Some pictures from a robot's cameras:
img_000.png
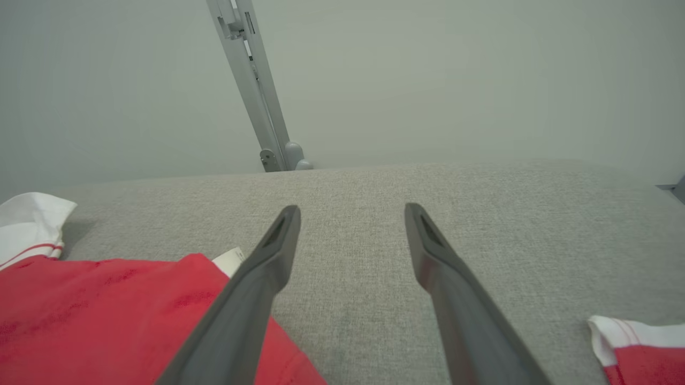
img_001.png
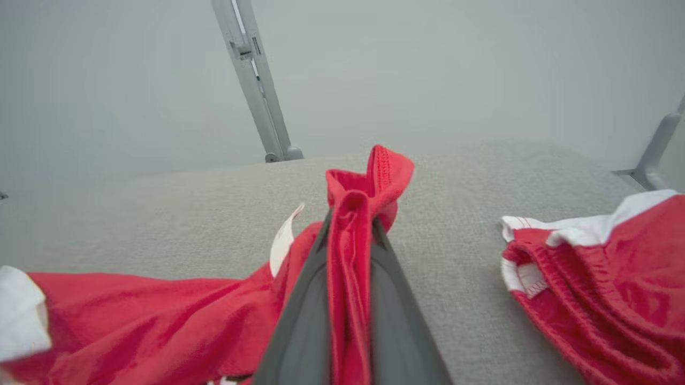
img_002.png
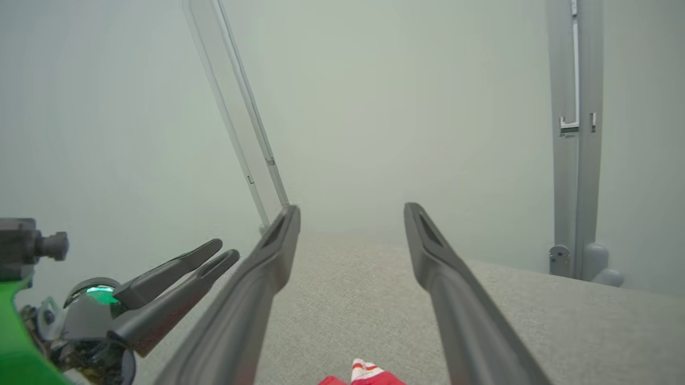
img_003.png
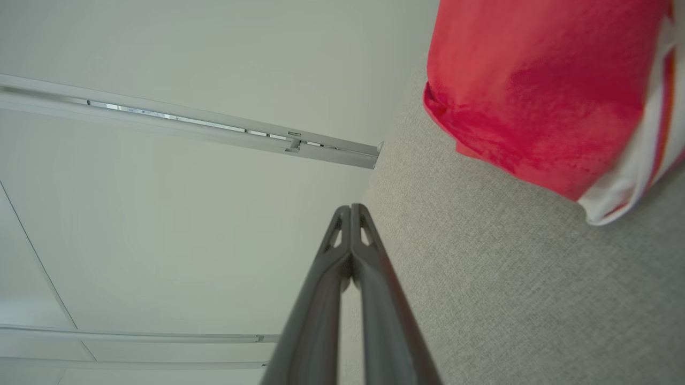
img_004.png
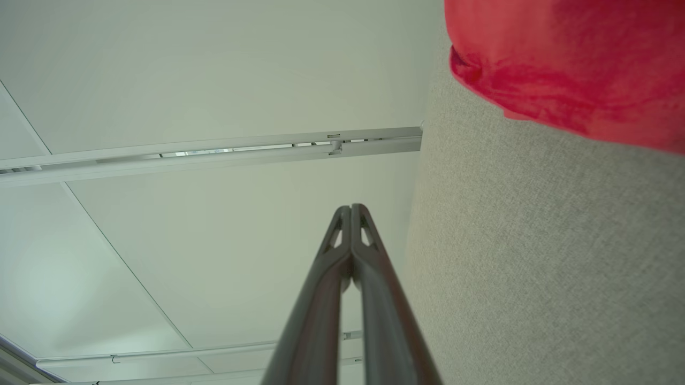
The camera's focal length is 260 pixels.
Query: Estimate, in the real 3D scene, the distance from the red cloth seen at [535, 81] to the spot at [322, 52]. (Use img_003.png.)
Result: ~590 millimetres
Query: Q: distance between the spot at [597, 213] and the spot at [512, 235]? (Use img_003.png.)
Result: About 62 millimetres.
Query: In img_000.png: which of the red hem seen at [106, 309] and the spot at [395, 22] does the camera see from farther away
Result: Looks like the spot at [395, 22].
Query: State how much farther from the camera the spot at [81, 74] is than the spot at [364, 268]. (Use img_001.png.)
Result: Roughly 532 millimetres farther from the camera.
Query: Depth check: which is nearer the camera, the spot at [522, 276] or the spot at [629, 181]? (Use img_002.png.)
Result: That's the spot at [522, 276].
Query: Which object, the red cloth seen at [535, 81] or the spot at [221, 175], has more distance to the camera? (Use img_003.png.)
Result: The spot at [221, 175] is the more distant one.
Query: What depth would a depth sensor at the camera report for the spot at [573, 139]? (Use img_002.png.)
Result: Approximately 467 millimetres.
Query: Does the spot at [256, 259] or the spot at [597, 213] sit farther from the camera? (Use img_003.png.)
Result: The spot at [256, 259] is farther.
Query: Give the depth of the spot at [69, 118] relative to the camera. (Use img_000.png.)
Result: The spot at [69, 118] sits about 609 millimetres away.
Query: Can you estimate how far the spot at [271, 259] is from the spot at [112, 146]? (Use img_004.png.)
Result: It's about 578 millimetres.
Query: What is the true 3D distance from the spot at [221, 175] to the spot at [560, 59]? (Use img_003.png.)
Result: I'd say 785 millimetres.
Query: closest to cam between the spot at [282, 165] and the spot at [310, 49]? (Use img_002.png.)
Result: The spot at [310, 49] is nearer.
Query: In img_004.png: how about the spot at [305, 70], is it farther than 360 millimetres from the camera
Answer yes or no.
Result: yes
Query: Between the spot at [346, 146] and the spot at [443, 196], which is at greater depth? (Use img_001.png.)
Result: That's the spot at [346, 146].
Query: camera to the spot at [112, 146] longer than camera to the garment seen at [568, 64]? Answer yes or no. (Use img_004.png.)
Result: yes
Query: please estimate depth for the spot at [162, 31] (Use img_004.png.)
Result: 546 millimetres from the camera.
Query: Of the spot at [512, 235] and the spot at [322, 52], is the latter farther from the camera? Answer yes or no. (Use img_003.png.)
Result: yes
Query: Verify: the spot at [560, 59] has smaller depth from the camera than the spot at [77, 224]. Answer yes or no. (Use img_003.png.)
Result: yes
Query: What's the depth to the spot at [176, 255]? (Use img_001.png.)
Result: 238 millimetres or so.
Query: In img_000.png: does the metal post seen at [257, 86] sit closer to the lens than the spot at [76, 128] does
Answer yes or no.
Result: yes
